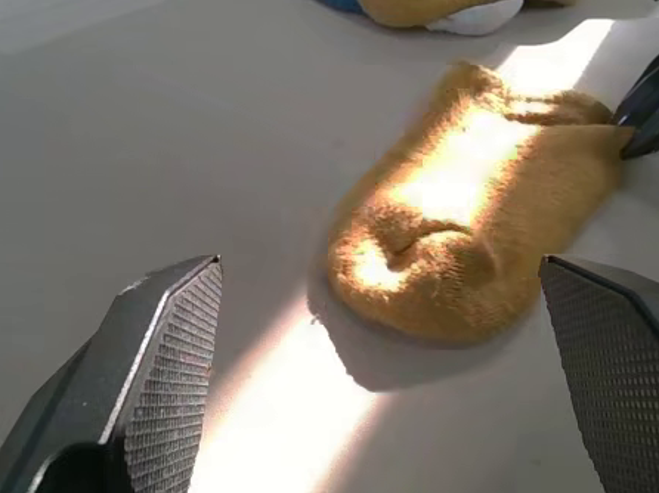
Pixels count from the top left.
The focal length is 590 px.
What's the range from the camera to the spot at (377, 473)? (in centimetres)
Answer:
about 14.1 centimetres
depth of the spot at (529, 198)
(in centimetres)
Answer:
about 21.7 centimetres
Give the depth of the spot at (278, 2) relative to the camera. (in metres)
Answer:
about 0.327 metres
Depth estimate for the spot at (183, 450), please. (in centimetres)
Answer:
about 8.0 centimetres
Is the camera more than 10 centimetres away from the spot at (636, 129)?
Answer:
yes
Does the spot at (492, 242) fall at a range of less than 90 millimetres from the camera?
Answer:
no
